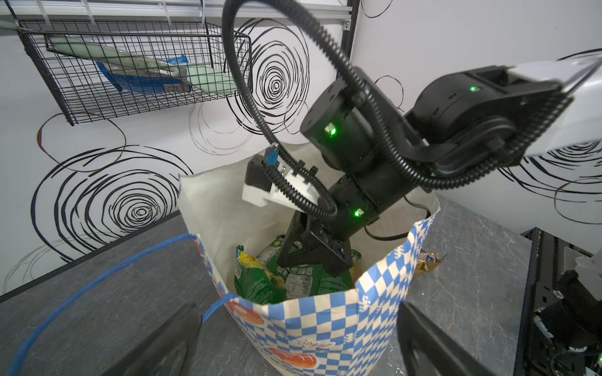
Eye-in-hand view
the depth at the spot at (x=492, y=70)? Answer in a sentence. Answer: Seen from the camera, the spot at (x=492, y=70) lies at a depth of 7.2 inches.
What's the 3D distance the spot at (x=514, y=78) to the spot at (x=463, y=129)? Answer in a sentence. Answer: The 3D distance between the spot at (x=514, y=78) and the spot at (x=463, y=129) comes to 2.5 inches.
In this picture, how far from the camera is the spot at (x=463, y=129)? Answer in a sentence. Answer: Looking through the camera, the spot at (x=463, y=129) is about 6.3 inches away.
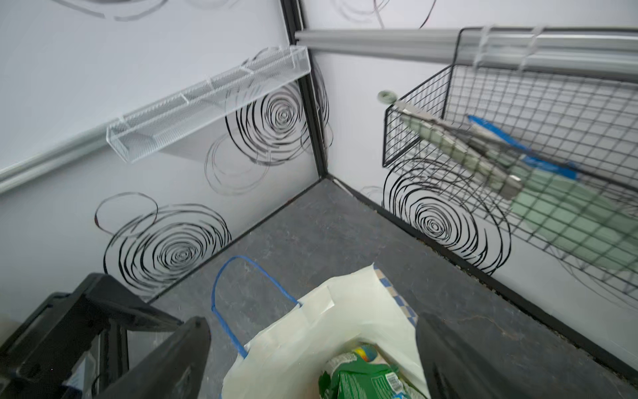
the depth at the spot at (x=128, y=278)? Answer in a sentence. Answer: Seen from the camera, the spot at (x=128, y=278) lies at a depth of 24.3 inches.
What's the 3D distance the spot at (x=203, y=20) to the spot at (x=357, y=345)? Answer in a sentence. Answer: The 3D distance between the spot at (x=203, y=20) and the spot at (x=357, y=345) comes to 27.1 inches.
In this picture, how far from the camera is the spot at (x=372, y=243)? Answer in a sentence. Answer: Looking through the camera, the spot at (x=372, y=243) is about 23.7 inches away.
